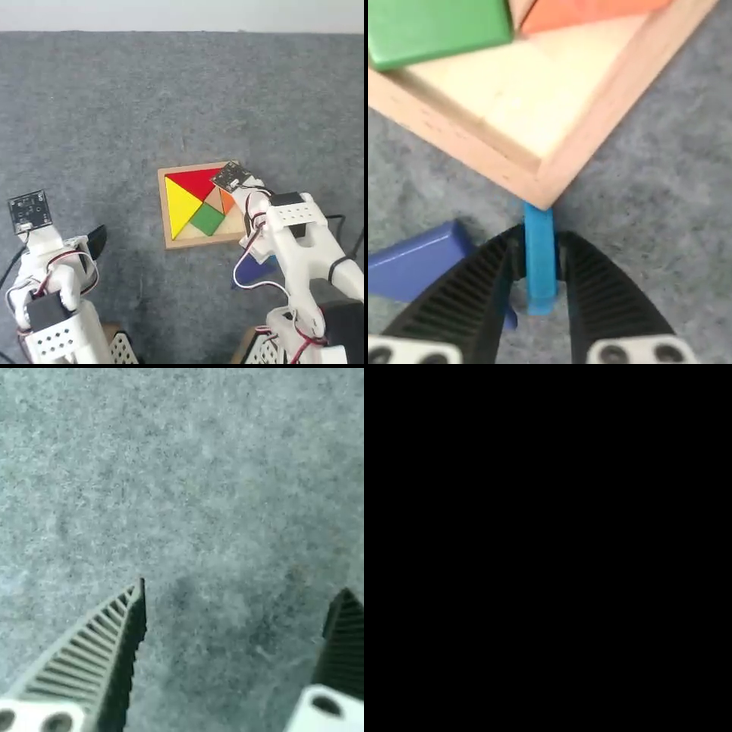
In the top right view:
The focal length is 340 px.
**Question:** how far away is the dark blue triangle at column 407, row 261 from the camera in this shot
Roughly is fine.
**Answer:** I'd estimate 0.12 m.

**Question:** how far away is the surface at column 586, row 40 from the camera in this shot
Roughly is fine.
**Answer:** I'd estimate 0.09 m.

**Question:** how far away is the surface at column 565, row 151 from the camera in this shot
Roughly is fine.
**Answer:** I'd estimate 0.10 m.

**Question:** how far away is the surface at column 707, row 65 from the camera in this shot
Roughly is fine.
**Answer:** I'd estimate 0.10 m.

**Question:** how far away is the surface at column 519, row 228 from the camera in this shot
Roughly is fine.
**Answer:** I'd estimate 0.12 m.

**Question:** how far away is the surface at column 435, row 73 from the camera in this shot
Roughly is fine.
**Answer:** I'd estimate 0.09 m.

